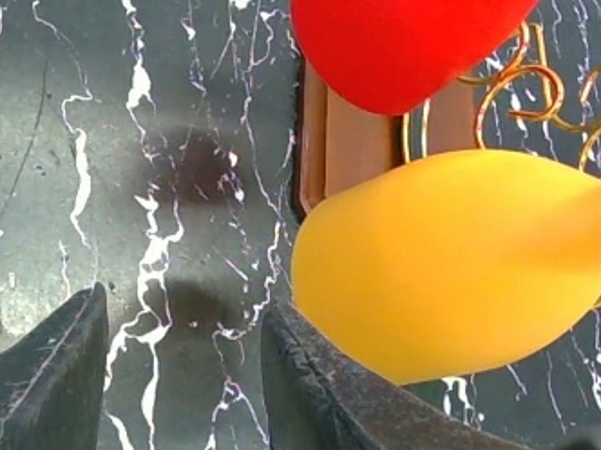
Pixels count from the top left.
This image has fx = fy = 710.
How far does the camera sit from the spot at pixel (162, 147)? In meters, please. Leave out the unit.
0.392
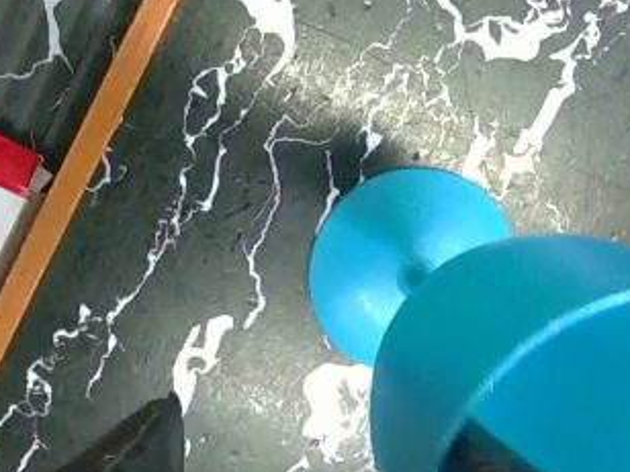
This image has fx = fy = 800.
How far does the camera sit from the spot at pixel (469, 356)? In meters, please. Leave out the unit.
0.125
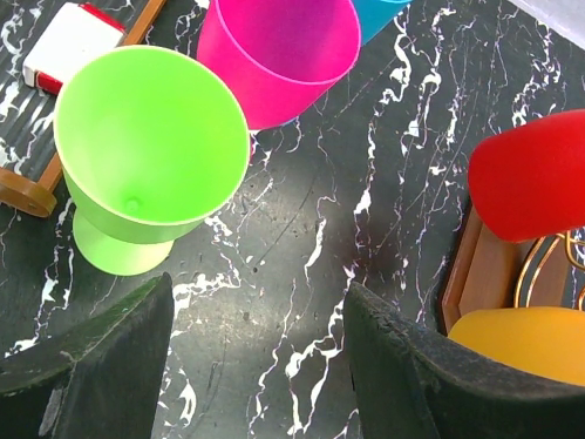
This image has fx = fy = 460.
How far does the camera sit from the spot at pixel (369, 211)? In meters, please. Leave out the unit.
0.434
